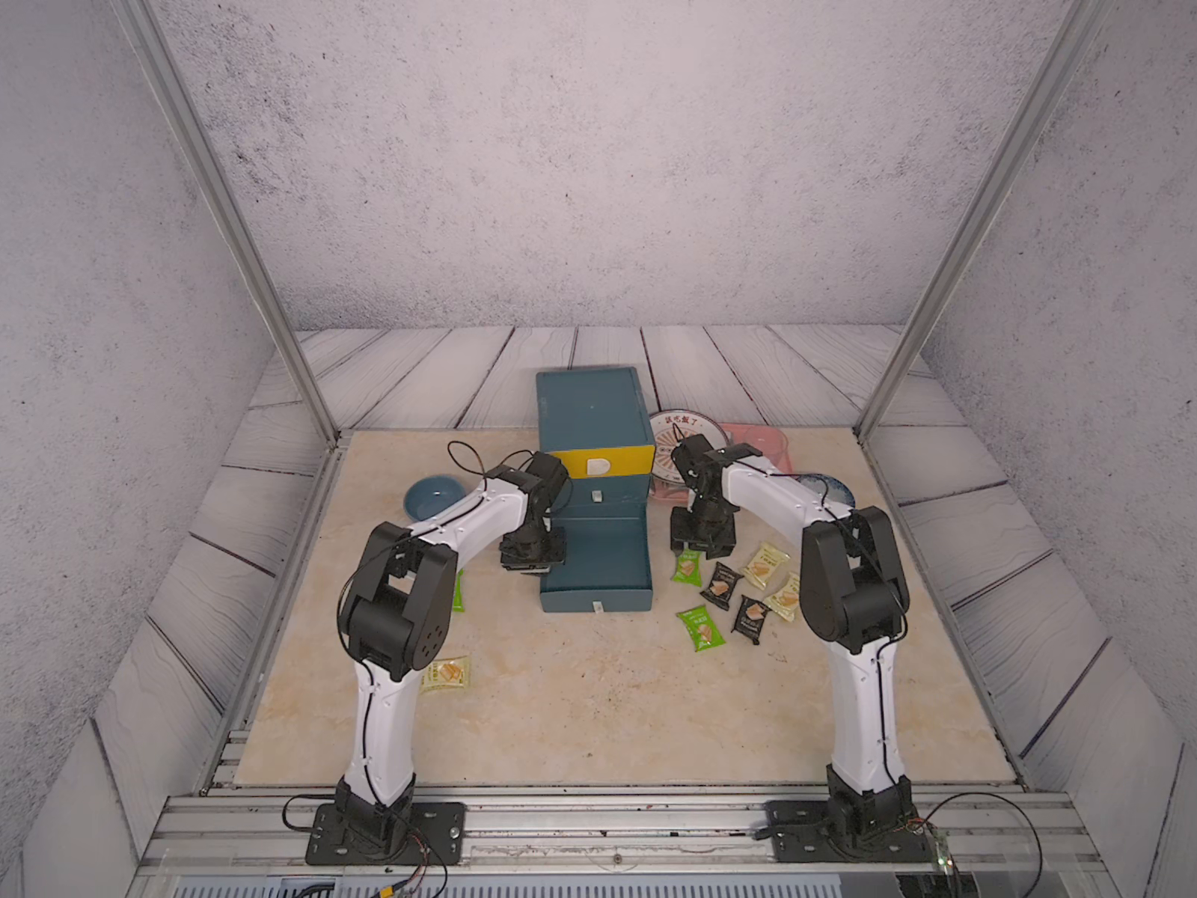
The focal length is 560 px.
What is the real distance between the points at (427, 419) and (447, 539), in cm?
73.0
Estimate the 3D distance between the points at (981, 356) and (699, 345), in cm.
46.4
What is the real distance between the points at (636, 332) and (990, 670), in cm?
82.8
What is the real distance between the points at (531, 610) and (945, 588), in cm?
74.5
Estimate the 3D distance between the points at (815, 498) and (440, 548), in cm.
42.1
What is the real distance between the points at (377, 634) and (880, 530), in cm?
52.3
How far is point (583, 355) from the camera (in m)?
1.134
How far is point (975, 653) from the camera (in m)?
0.948
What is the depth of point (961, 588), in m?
0.978
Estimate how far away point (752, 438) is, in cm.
114.1
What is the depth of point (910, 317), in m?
1.058
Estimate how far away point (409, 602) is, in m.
0.542
